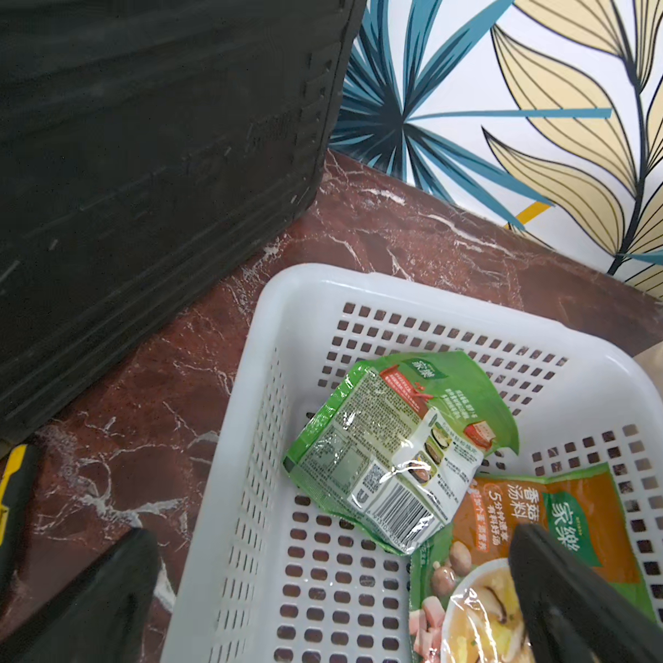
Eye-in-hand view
Prompt: Quick sanity check: is the white basket located at (291, 590) closer than 300 millimeters to the end effector tips? Answer yes or no.
Response: yes

Prompt: Please find the distance between the green packet located at (384, 459) and the gripper's fingertips. [mm] A rough figure will do.
Response: 157 millimeters

Prompt: How much should the hand move up or down, in its own frame, to line up with the black case located at (56, 159)? [mm] A rough figure will do.
Response: up: 79 millimeters

